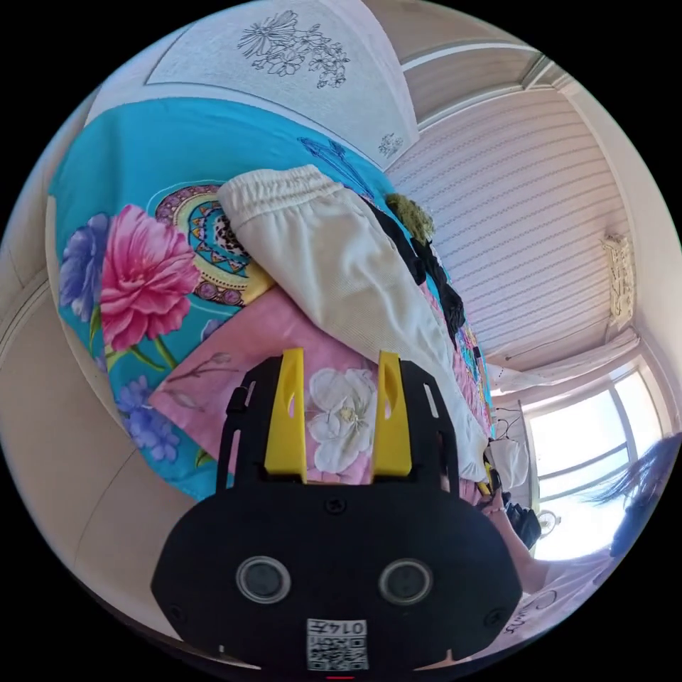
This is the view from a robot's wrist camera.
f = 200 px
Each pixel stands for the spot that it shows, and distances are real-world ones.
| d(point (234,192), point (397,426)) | 23.8 cm. |
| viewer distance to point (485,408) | 120.4 cm. |
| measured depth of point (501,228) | 117.9 cm. |
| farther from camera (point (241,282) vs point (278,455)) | Point (241,282). |
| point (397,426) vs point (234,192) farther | Point (234,192). |
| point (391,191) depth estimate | 105.1 cm. |
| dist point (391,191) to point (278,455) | 148.9 cm. |
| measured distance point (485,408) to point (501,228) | 146.6 cm. |
